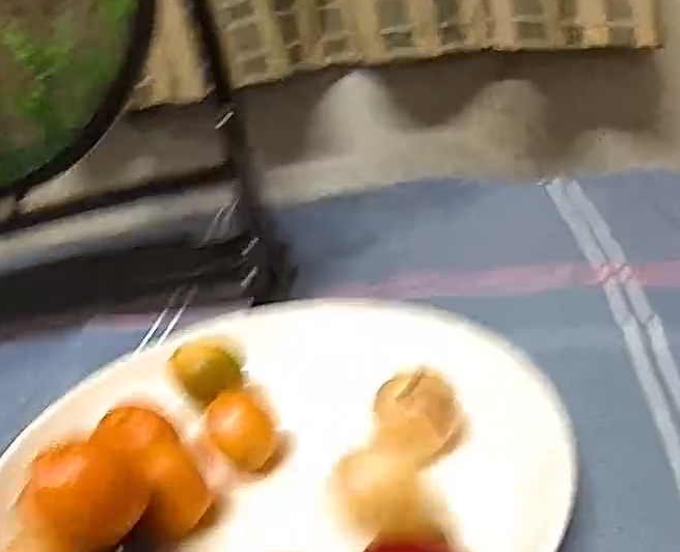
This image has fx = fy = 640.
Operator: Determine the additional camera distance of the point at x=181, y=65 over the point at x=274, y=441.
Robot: ~58.4 cm.
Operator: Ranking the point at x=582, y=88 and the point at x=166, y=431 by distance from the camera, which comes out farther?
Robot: The point at x=582, y=88.
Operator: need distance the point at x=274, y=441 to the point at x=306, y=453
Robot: ~1.9 cm.
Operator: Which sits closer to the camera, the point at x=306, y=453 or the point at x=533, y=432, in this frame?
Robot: The point at x=533, y=432.
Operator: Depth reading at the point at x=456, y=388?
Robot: ~28.7 cm.
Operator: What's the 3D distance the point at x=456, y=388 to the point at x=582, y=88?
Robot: ~82.0 cm.
